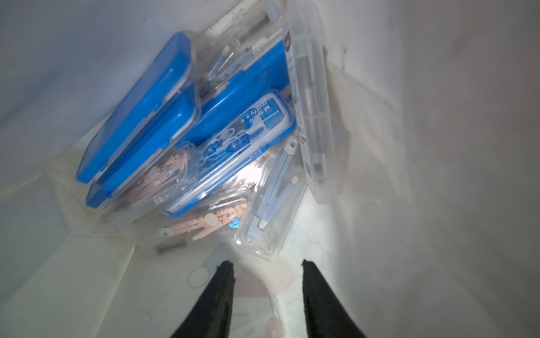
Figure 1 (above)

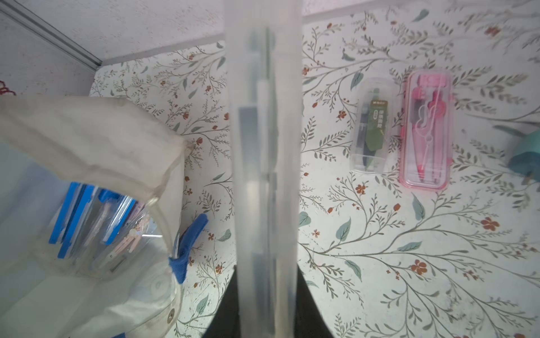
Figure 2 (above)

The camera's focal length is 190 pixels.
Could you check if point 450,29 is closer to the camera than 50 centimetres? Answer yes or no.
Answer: yes
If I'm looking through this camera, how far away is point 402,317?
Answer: 22.8 centimetres
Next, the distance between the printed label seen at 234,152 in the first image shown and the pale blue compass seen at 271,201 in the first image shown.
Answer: 6.1 centimetres
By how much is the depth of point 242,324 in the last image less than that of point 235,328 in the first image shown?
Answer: 9.1 centimetres
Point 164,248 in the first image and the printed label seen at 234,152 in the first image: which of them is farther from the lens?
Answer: point 164,248 in the first image
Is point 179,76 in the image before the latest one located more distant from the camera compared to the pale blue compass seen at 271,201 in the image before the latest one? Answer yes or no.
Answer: no
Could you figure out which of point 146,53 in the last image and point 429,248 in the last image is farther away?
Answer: point 146,53 in the last image
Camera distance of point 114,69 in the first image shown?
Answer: 15.5 centimetres
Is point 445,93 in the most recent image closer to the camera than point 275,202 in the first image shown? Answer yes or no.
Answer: no
